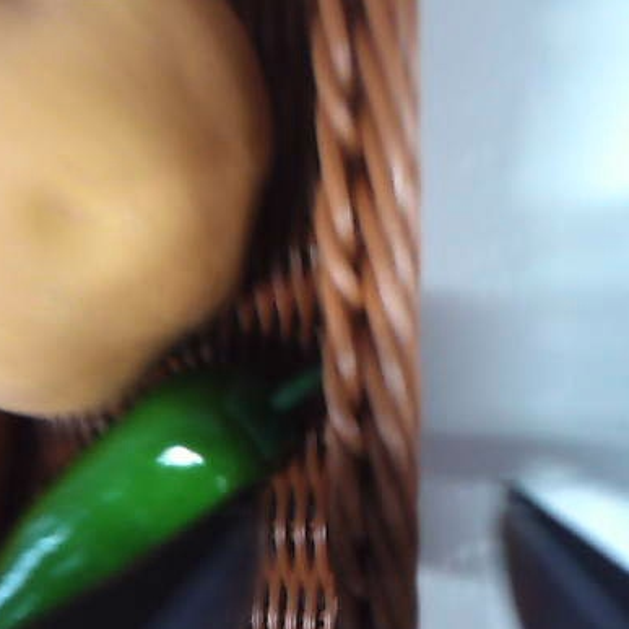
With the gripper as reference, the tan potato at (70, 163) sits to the left.
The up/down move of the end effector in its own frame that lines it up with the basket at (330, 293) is 41 mm up.
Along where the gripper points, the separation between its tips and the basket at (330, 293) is 6 mm.
